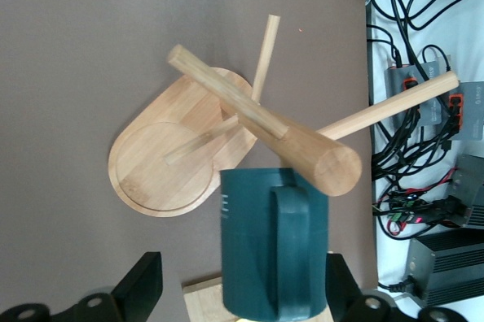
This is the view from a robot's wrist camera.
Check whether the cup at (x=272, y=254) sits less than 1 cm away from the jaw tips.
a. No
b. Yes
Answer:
a
